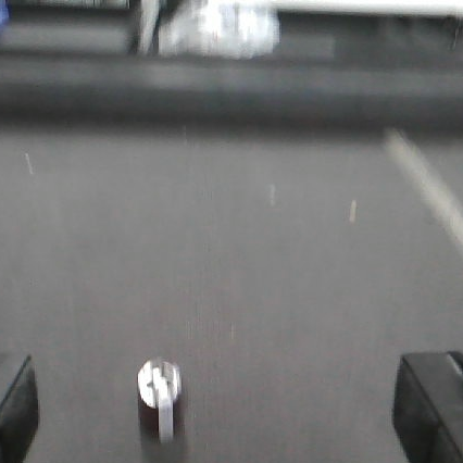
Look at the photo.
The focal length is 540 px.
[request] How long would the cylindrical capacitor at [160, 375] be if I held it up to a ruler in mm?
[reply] The maximum extent of the cylindrical capacitor at [160, 375] is roughly 55 mm.
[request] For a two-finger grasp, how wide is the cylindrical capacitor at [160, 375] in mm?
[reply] For the cylindrical capacitor at [160, 375], the width is 27 mm.
